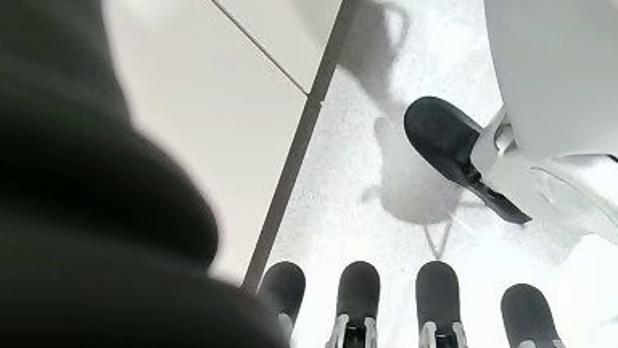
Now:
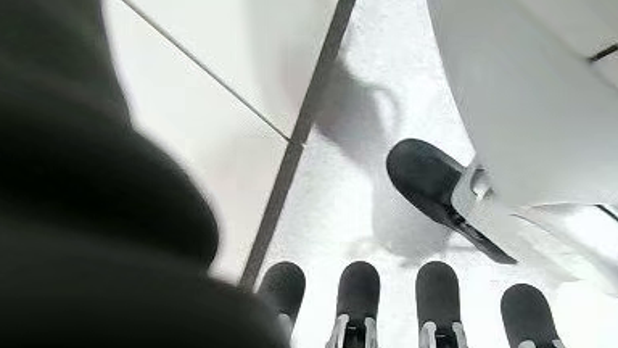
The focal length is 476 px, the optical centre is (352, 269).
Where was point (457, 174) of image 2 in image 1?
[475, 134]
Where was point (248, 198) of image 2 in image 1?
[265, 156]
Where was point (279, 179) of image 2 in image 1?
[296, 140]
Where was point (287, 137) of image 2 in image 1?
[306, 92]
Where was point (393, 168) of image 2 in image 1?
[410, 126]
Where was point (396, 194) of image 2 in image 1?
[413, 151]
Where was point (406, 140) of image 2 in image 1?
[424, 99]
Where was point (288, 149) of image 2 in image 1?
[307, 106]
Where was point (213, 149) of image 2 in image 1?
[236, 102]
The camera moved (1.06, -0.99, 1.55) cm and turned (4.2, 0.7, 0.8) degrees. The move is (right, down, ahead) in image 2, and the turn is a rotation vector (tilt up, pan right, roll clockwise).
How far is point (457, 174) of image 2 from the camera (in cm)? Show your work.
Match in image 1: (475, 134)
Lens distortion: small
With the camera's turn undone = (475, 134) rotated by (-4.2, -0.7, -0.8) degrees = (465, 170)
Shift in x = 465 - 457 = 8 px, too small to triangulate
Depth by eye ≈ 49.0 cm
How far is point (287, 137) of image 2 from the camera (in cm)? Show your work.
Match in image 1: (306, 92)
Lens distortion: small
With the camera's turn undone = (306, 92) rotated by (-4.2, -0.7, -0.8) degrees = (299, 131)
Shift in x = 299 - 287 = 12 px
Pixels from centre = 299 - 352 = -53 px
Depth = (focal length × move right - pixels from centre × move ahead) / shift = (476 × 1.06 - (-53) × 1.55) / 12 = (504.56 - (-82.15)) / 12 = 586.71 / 12 = 48.9 cm
